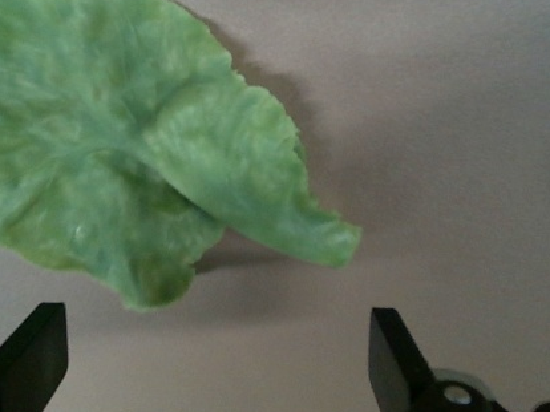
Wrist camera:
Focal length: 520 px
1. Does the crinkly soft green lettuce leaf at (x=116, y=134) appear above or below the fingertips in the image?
above
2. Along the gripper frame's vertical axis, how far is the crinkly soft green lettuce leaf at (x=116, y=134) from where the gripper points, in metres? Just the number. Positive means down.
-0.062
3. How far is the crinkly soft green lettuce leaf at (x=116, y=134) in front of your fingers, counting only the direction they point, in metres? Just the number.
0.009
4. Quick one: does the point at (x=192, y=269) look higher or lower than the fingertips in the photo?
higher
